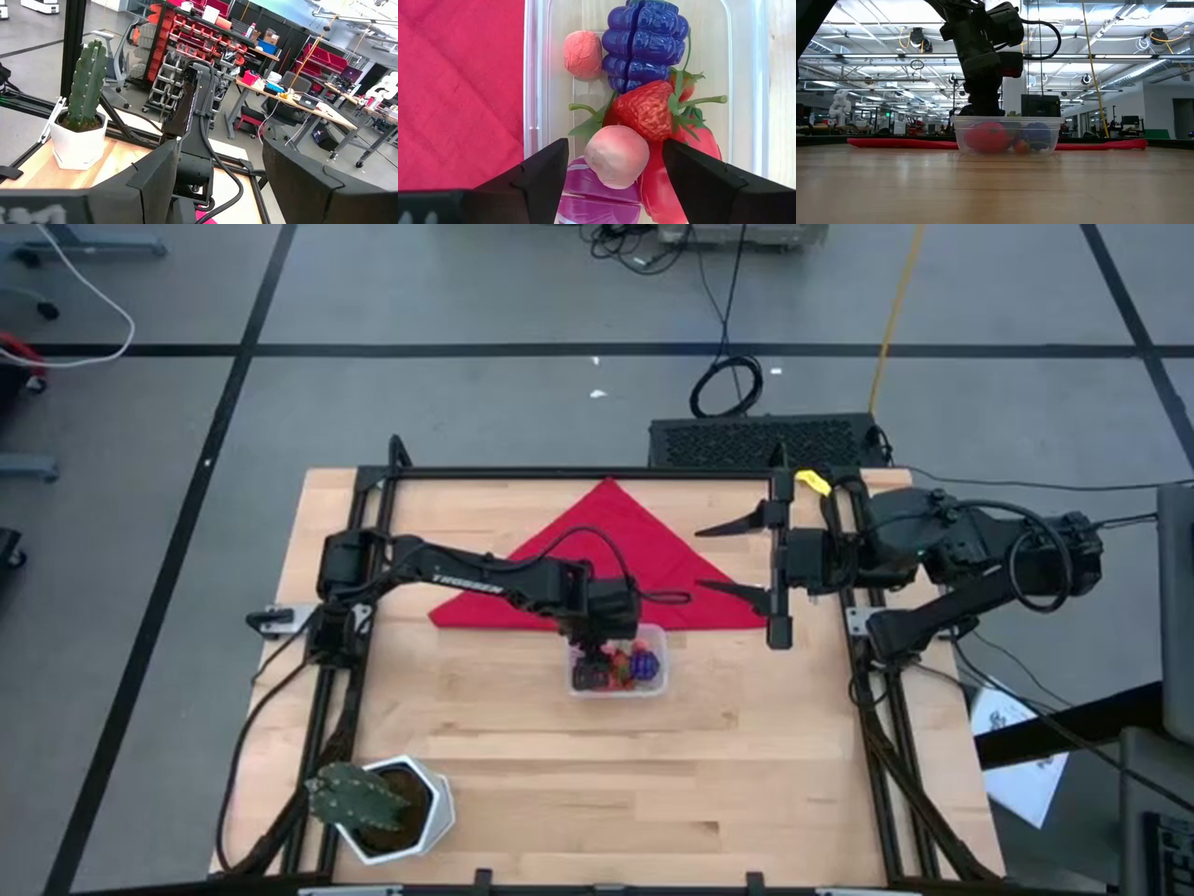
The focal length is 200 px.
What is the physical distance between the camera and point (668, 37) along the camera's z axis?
103mm

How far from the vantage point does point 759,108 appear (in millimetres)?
160

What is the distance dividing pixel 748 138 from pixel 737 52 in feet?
0.226

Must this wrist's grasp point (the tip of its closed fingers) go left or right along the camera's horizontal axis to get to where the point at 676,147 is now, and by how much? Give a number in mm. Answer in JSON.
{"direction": "right", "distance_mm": 25}

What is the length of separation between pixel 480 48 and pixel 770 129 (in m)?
0.229

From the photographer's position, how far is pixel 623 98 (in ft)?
0.346

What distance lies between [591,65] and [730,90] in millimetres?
114

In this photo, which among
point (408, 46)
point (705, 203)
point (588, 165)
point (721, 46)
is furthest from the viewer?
point (721, 46)

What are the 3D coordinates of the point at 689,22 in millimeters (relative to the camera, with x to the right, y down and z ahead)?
(70, -69, 152)

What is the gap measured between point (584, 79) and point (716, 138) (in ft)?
0.367

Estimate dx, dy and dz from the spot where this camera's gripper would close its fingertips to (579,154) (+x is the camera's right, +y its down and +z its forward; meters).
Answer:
(-0.024, 0.010, 0.034)

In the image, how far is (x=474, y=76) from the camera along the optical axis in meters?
0.136

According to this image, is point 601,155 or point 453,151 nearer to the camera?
point 601,155

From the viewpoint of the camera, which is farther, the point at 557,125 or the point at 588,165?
the point at 557,125

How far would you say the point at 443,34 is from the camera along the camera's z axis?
0.133 meters

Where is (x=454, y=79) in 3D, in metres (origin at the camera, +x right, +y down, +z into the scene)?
(-0.097, -0.023, 0.134)

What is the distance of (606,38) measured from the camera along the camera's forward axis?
11.6cm

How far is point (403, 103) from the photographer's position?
0.431 ft

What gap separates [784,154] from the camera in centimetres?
16.3

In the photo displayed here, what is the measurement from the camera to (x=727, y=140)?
15.8 cm

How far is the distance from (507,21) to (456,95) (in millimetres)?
61

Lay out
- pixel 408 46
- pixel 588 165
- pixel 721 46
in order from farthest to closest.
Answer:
1. pixel 721 46
2. pixel 408 46
3. pixel 588 165

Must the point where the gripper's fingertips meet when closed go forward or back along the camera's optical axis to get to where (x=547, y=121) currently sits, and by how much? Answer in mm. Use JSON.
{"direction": "forward", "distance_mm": 33}

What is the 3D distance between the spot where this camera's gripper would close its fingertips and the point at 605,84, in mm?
54

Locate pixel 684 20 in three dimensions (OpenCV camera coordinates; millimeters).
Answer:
(45, -49, 104)
